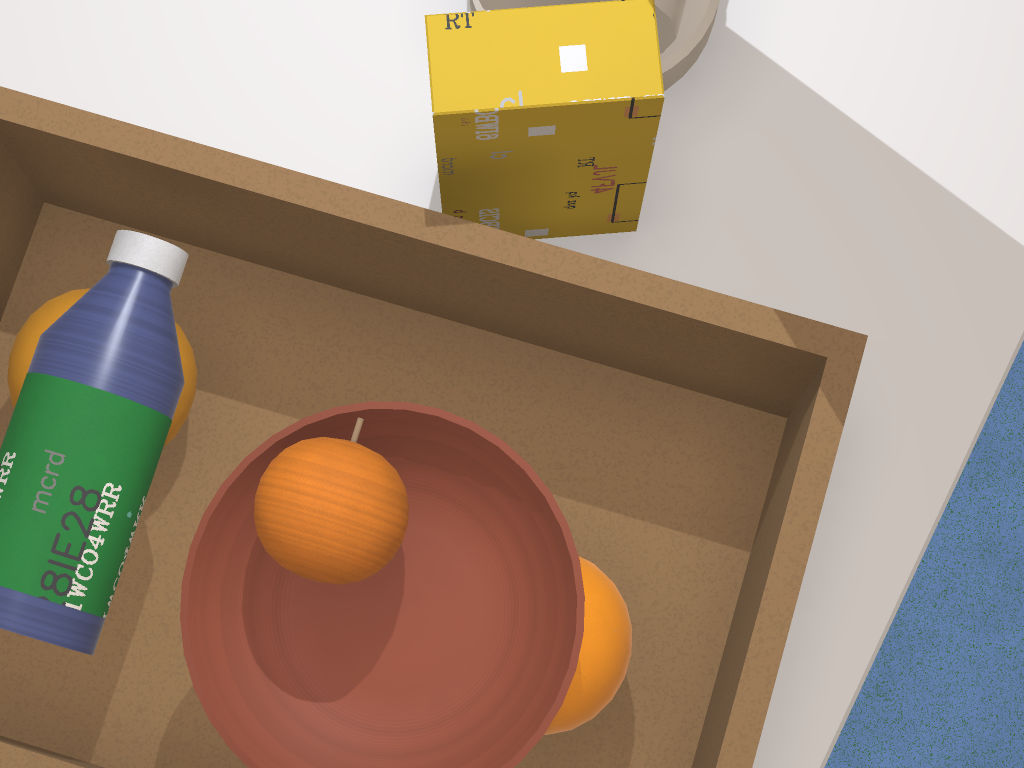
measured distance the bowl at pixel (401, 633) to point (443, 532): 1.7 inches.
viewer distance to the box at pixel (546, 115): 30.7 inches.
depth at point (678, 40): 36.3 inches.
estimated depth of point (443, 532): 32.3 inches.
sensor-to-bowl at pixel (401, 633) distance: 32.2 inches.
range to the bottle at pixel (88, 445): 30.6 inches.
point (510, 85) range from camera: 30.4 inches.
